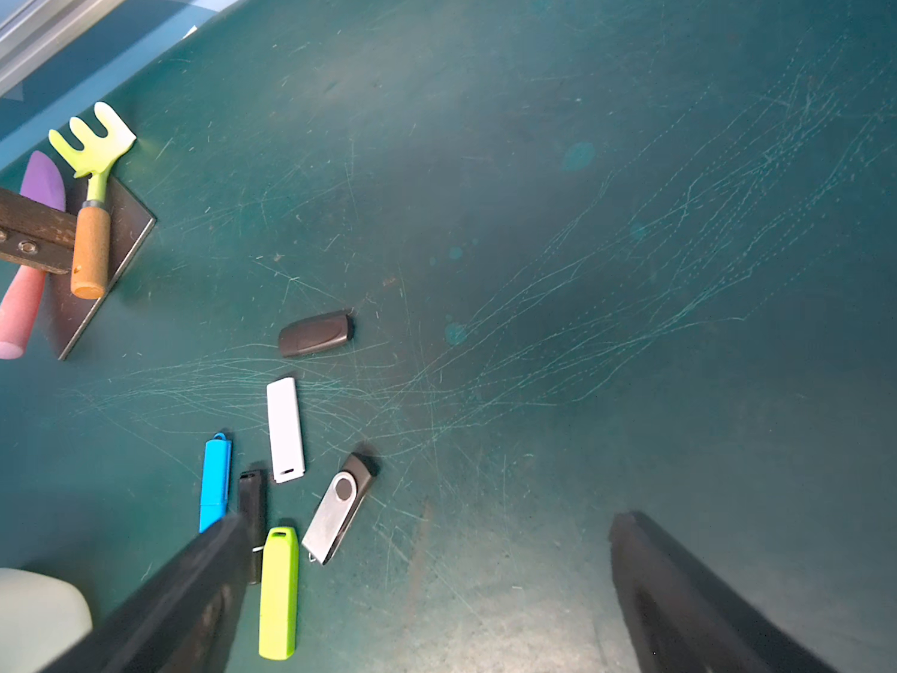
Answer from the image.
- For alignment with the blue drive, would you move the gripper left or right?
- Left
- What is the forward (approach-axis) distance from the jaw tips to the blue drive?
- 131 mm
